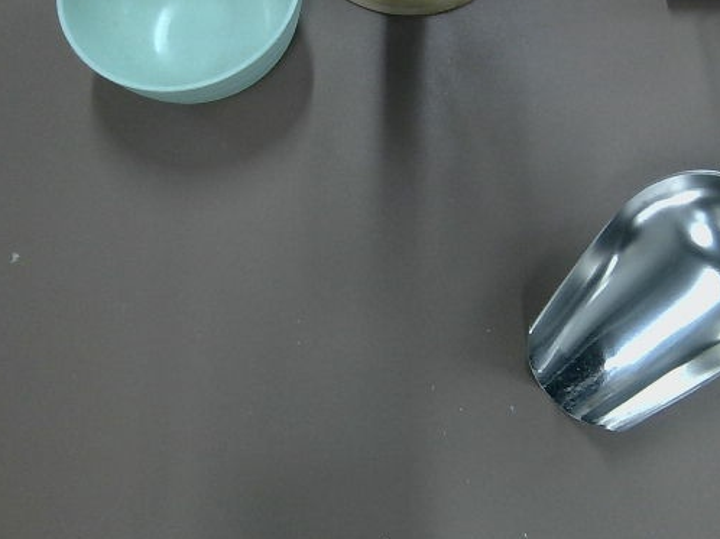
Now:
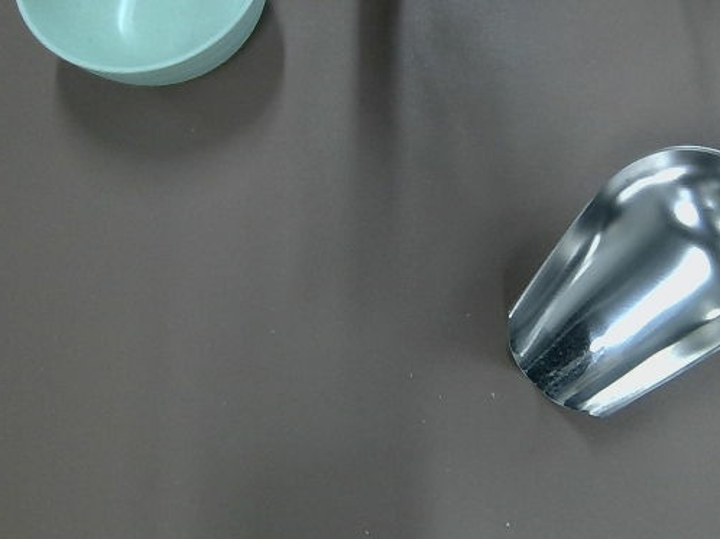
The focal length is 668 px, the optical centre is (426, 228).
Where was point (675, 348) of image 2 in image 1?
[689, 367]
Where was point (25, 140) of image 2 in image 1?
[62, 154]
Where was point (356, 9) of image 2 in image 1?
[382, 32]
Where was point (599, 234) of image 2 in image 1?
[616, 255]
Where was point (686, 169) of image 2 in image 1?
[701, 193]
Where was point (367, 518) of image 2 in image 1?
[388, 526]
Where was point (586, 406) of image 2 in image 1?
[602, 421]
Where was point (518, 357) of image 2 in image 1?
[536, 373]
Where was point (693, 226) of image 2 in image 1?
[708, 247]
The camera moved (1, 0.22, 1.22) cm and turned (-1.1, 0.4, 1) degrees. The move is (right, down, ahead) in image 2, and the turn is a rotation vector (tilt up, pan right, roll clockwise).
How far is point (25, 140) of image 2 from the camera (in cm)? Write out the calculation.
Match in image 1: (62, 154)
Lens distortion: small
Corrected for the turn = (62, 154) rotated by (1.1, -0.4, -1) degrees = (54, 147)
Shift in x = 54 - 25 = 29 px
Pixels from centre = 54 - 426 = -372 px
Depth = (focal length × move right - pixels from centre × move ahead) / shift = (668 × 1 - (-372) × 1.22) / 29 = (668 - (-453.84)) / 29 = 1121.84 / 29 = 38.7 cm
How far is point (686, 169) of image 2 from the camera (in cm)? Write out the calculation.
Match in image 1: (701, 193)
Lens distortion: small
Corrected for the turn = (701, 193) rotated by (1.1, -0.4, -1) degrees = (695, 175)
Shift in x = 695 - 686 = 9 px, too small to triangulate
Depth by eye ≈ 33.6 cm
